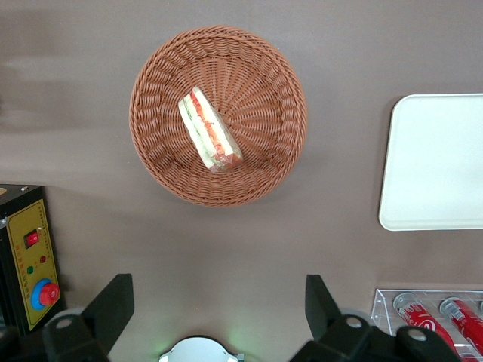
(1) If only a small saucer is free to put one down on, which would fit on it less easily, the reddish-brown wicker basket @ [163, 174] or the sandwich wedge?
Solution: the reddish-brown wicker basket
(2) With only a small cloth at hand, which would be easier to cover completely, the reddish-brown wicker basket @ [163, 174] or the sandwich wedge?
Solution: the sandwich wedge
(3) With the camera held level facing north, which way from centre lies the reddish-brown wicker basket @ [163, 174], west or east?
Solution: west
